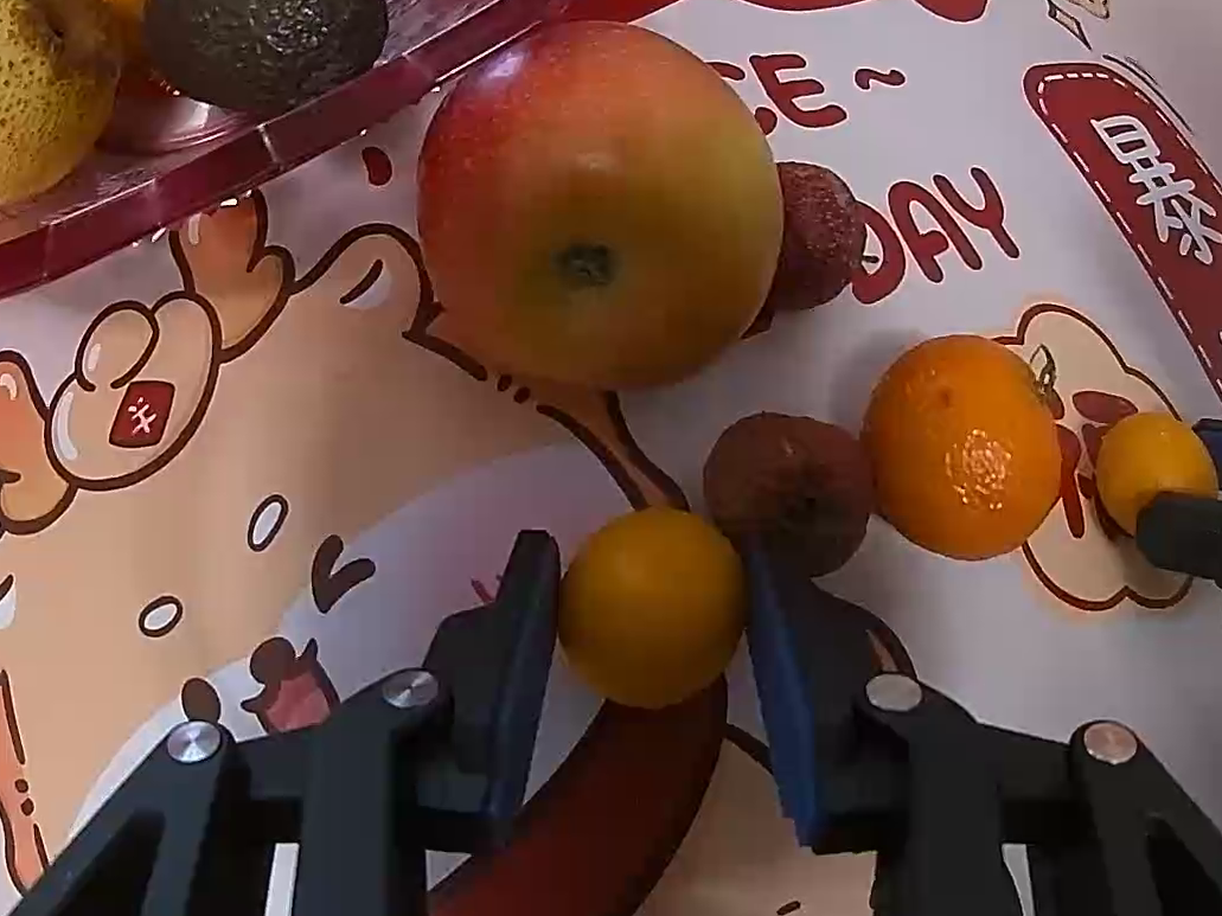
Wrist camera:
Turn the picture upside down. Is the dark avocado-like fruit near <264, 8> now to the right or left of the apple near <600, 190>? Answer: right
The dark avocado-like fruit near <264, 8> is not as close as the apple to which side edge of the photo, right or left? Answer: right
